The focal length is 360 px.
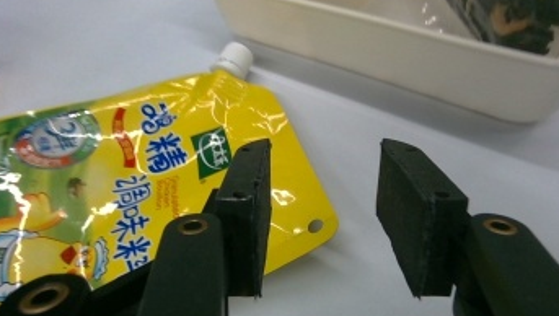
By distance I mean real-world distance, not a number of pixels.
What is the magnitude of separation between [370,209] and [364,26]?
0.09 meters

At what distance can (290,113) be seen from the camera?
0.684ft

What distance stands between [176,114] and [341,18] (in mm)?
107

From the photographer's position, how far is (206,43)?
0.26m

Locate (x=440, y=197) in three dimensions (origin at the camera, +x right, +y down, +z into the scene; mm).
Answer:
(32, 8, 70)

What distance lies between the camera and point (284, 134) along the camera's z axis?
187 millimetres

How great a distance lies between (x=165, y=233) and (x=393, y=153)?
0.191 feet

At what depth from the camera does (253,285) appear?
0.08 m

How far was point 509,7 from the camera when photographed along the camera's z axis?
5.66 inches

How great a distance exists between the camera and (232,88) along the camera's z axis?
207 millimetres

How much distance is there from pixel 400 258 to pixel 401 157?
2.5cm

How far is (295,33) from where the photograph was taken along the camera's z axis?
0.679 ft

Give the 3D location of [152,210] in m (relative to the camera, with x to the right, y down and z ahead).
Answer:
(-0.062, 0.026, 0.178)

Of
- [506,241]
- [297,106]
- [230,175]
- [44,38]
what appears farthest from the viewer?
[44,38]

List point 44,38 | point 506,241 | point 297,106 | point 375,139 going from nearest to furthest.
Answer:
point 506,241 → point 375,139 → point 297,106 → point 44,38

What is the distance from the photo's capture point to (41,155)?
19.4 cm

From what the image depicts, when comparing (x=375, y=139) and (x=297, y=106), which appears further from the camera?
(x=297, y=106)

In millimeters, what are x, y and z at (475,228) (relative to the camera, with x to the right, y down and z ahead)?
(37, 13, 65)

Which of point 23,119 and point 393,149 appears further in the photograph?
point 23,119

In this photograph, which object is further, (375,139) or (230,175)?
(375,139)

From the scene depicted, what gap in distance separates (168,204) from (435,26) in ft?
0.64

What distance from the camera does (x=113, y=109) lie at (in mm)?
212

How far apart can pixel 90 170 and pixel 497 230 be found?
18.9 cm
